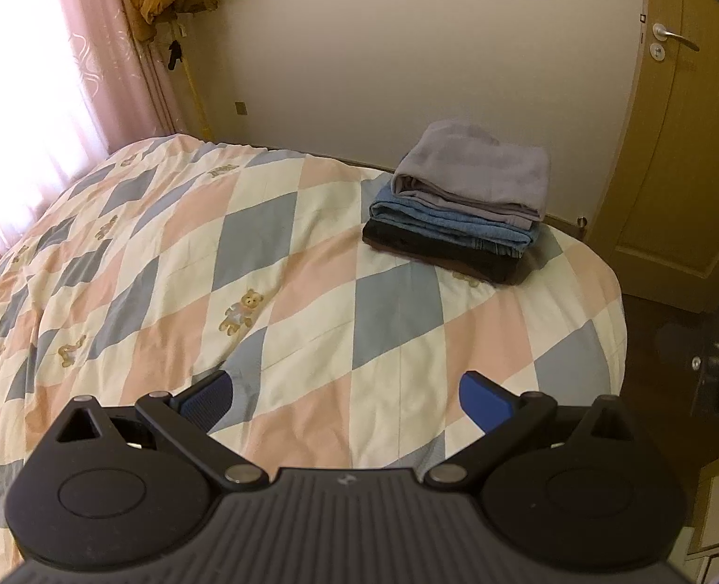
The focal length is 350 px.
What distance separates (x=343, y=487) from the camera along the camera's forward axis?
2.28 inches

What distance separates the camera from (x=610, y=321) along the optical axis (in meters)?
0.436

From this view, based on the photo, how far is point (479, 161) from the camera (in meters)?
0.486

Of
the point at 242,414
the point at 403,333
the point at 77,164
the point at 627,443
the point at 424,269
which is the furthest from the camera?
the point at 77,164

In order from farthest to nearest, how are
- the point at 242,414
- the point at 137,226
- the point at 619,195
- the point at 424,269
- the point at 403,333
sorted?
1. the point at 619,195
2. the point at 137,226
3. the point at 424,269
4. the point at 403,333
5. the point at 242,414

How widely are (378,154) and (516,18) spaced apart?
996 mm

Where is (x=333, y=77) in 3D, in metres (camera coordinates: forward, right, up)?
(1.451, -0.117, 1.027)

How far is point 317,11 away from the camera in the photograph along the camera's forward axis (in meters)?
1.186

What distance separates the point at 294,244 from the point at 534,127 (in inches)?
47.38

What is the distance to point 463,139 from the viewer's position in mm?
519

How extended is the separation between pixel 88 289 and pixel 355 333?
0.585 m

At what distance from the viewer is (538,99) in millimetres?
1104

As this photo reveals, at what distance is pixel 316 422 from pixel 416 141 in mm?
1479

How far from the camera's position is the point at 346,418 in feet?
1.308

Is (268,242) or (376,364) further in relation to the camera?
(268,242)

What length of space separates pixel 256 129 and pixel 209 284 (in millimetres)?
1754

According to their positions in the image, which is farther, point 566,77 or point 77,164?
point 77,164

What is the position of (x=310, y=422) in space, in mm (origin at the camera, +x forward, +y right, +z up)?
(397, -58, -157)

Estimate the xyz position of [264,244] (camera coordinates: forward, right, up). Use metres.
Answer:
(0.575, -0.160, 0.080)

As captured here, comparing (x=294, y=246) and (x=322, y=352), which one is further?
(x=294, y=246)

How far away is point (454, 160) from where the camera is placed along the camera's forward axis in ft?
1.613

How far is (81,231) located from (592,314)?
1157 mm

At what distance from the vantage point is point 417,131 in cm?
149.8
